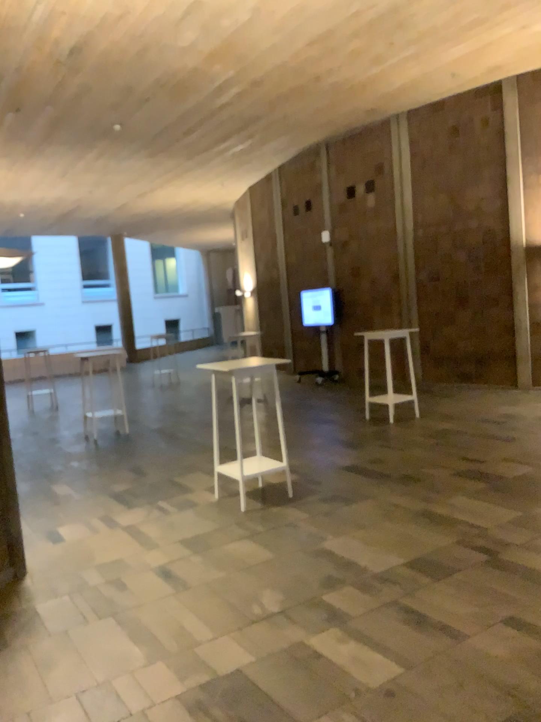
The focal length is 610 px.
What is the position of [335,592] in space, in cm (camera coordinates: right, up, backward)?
(36, -132, -335)

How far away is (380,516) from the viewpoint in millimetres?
4449

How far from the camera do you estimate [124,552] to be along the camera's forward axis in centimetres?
417

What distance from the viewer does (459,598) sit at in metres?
3.19

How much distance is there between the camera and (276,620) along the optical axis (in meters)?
3.12

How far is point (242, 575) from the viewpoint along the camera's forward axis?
12.0 ft

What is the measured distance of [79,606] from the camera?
3.46 meters

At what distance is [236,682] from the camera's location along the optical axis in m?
2.63

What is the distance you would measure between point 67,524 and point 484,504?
3.22 metres

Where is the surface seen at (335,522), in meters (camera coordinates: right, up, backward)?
(0.48, -1.22, -4.41)

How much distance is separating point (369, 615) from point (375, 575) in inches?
17.3

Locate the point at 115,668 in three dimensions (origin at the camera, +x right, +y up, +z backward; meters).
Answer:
(-0.72, -1.47, -2.83)

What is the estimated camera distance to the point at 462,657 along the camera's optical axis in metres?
2.67

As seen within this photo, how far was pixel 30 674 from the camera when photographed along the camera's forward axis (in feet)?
9.32
